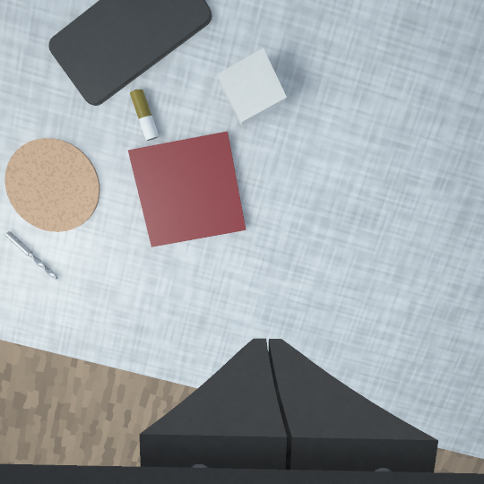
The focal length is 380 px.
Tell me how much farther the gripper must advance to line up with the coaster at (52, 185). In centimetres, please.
29.1 centimetres.
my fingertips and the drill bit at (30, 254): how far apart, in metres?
0.388 metres.
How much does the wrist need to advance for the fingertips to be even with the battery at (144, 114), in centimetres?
28.0 centimetres.
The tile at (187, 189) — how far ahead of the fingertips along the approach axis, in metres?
0.286 metres.
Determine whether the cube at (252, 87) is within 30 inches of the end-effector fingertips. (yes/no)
Yes.
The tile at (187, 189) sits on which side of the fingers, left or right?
Left.
